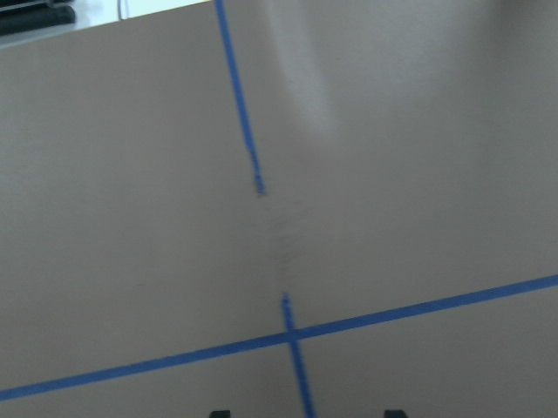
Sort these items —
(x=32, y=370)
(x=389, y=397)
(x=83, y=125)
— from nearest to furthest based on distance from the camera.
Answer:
(x=389, y=397) → (x=32, y=370) → (x=83, y=125)

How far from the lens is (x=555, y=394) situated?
366mm

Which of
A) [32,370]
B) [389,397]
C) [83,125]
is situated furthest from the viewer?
[83,125]

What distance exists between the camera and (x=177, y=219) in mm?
432

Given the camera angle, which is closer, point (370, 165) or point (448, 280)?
point (448, 280)

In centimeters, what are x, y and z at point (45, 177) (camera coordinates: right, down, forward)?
(-26.2, -3.8, 45.5)

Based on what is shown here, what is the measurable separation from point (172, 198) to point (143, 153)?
0.210 ft

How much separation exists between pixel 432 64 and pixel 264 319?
0.332 metres

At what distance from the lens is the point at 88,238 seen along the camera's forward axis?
435 mm

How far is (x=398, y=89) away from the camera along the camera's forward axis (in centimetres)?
44.8

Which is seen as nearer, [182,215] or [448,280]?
[448,280]

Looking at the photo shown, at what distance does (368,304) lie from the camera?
397mm

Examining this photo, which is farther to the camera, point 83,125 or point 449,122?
point 83,125

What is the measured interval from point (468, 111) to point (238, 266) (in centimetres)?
29.5

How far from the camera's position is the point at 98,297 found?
16.49 inches

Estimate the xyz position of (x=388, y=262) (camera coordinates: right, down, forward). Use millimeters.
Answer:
(109, 51, 405)

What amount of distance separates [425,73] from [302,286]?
0.889 ft

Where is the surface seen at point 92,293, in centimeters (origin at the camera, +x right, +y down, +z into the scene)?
(-19.3, 8.6, 42.0)

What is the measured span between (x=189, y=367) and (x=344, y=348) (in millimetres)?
152

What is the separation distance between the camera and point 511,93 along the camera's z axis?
0.437 metres

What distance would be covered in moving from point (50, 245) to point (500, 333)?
465 millimetres

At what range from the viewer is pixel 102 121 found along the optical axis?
466 millimetres

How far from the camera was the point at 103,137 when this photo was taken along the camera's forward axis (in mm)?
461
